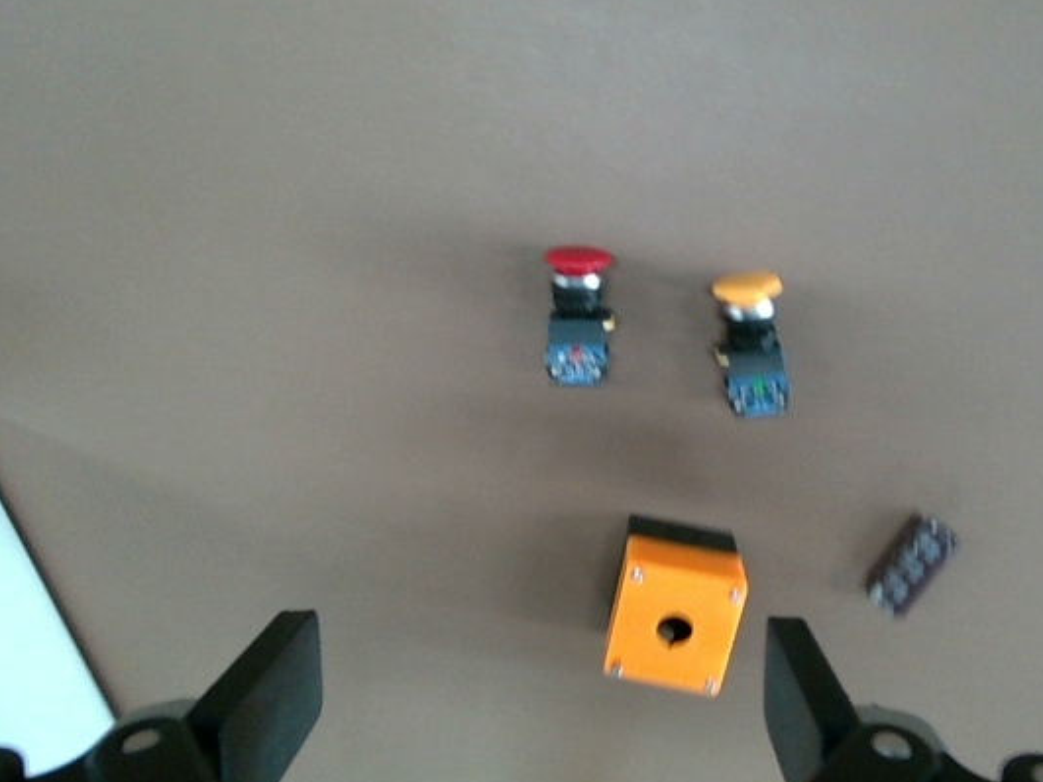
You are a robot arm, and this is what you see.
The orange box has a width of 7.3 cm.
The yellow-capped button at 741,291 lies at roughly 43.3 cm from the camera.
